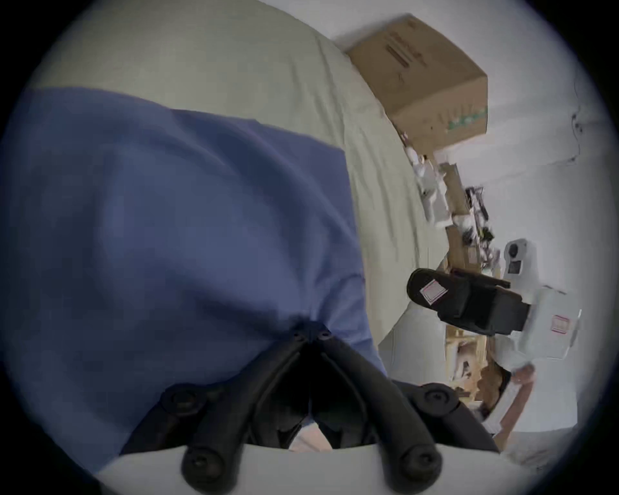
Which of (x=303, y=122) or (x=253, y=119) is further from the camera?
(x=303, y=122)

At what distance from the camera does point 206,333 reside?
0.263 feet

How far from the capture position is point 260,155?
0.387 feet

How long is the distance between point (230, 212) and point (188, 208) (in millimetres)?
26

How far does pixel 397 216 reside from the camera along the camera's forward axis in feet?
0.921

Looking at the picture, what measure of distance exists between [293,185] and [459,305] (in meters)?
0.173

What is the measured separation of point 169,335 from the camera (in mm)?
68

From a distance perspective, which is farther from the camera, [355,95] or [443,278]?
[355,95]

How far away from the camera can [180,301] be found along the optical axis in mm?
76

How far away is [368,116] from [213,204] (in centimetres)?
40.6

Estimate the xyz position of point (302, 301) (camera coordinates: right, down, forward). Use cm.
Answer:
(-0.5, 3.6, 12.0)

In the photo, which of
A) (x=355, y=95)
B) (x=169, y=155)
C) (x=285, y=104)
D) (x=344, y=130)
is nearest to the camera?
(x=169, y=155)

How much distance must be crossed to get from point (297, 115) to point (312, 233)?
5.48 inches

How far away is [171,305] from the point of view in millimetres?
73

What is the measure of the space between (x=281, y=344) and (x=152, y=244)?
83 millimetres

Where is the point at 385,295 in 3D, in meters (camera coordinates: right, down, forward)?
(0.090, 0.056, 0.201)

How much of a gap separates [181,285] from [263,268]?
4.9 centimetres

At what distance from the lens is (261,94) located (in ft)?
0.463

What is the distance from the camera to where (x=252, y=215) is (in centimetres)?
11.1

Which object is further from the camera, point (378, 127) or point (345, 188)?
point (378, 127)

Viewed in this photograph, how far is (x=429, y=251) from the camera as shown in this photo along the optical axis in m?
0.404

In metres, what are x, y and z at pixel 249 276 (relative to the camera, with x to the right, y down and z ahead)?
(-0.035, 0.016, 0.102)

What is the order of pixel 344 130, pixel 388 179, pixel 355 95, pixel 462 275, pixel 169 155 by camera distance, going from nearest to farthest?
pixel 169 155, pixel 462 275, pixel 344 130, pixel 388 179, pixel 355 95
